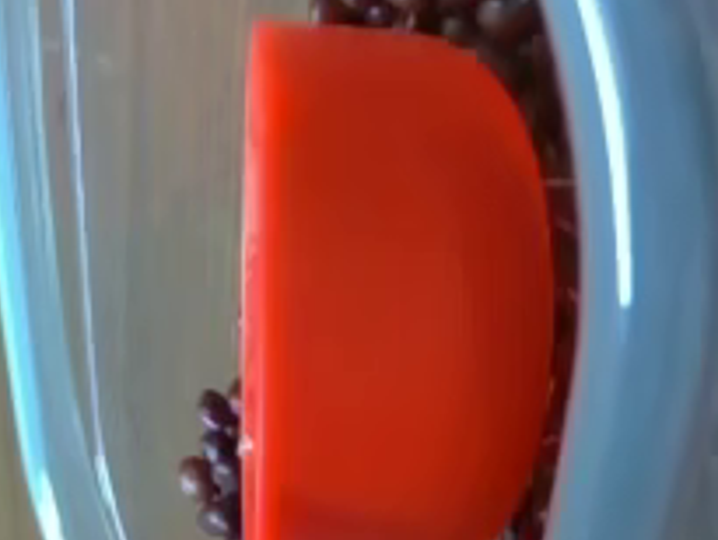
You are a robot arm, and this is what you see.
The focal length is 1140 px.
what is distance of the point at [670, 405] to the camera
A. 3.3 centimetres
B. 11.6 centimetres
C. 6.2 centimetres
C
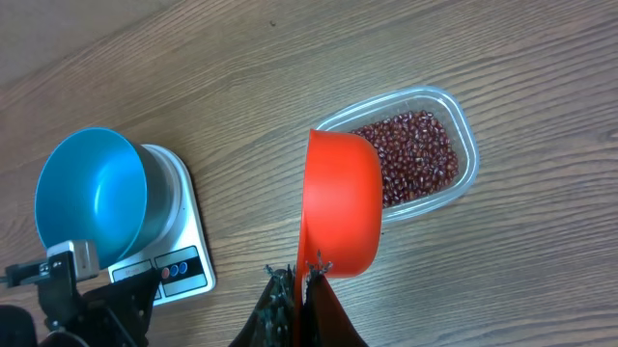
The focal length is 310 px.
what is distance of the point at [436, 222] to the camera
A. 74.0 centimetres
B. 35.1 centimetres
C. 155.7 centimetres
B
